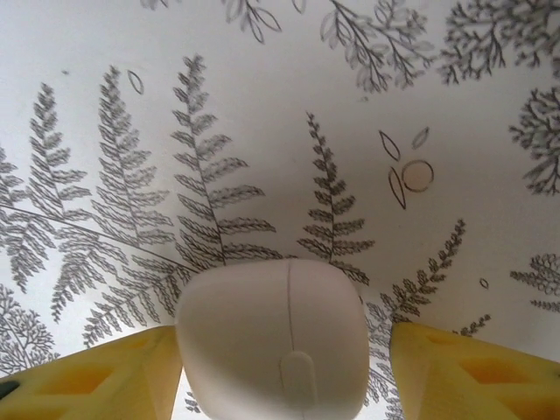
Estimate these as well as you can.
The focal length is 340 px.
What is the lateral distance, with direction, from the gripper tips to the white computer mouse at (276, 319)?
3 mm to the left.
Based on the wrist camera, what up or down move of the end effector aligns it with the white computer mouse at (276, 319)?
20 mm up.
